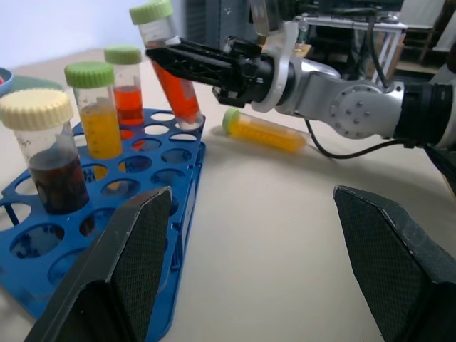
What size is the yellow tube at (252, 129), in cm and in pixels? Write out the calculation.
Real size: about 11.2 cm
Edges: (223, 119), (303, 147)
Size in the image = sqrt((303 - 223)^2 + (147 - 119)^2) = 85 px
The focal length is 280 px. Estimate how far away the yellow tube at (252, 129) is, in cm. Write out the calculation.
Depth = focal length * real size / size in the image = 280 * 11.2 / 85 = 36.9 cm
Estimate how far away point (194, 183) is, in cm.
26.4
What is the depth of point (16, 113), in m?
0.150
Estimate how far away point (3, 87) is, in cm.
43.7
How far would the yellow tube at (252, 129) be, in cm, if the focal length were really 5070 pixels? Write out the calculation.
Depth = focal length * real size / size in the image = 5070 * 11.2 / 85 = 668.0 cm
